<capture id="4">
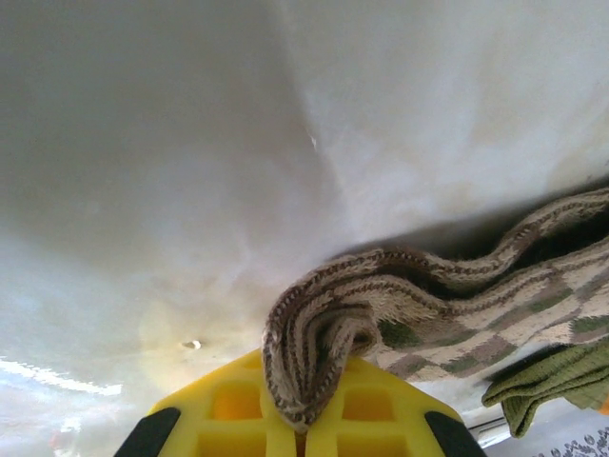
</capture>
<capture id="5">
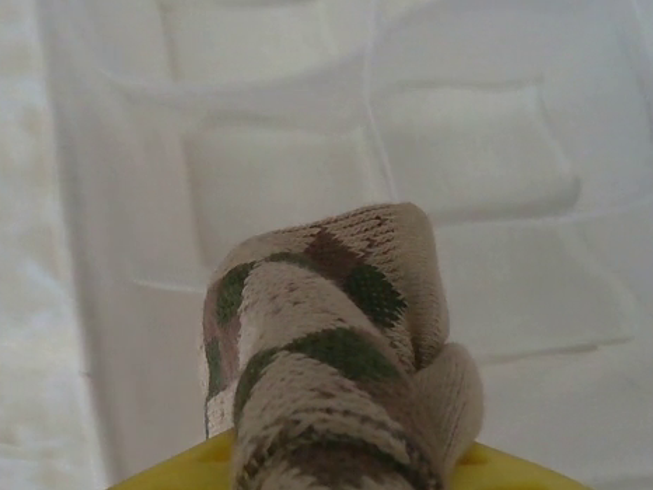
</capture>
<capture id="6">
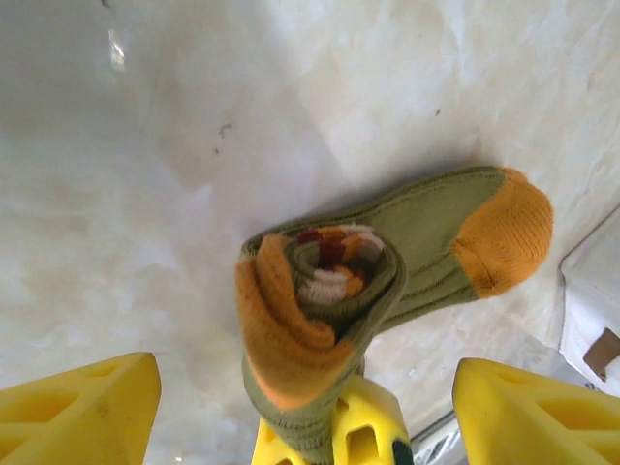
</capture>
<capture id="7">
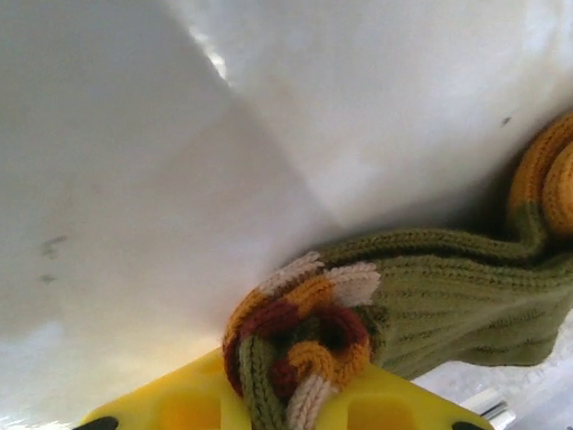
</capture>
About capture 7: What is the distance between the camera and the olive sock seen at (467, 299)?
roughly 9 cm
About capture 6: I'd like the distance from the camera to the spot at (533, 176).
roughly 20 cm
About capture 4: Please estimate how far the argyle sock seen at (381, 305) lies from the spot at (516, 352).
roughly 14 cm
